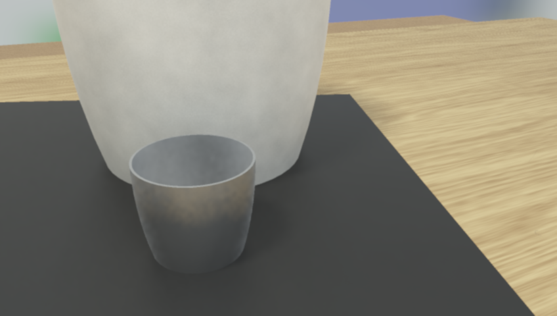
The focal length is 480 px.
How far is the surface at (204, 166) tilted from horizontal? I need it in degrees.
86 degrees
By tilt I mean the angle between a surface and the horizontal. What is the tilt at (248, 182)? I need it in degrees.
88 degrees
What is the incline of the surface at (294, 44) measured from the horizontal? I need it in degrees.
86 degrees
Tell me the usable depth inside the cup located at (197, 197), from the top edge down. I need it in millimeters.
50 millimeters
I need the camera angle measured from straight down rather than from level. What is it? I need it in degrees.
65 degrees
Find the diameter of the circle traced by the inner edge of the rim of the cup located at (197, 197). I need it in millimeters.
65 millimeters
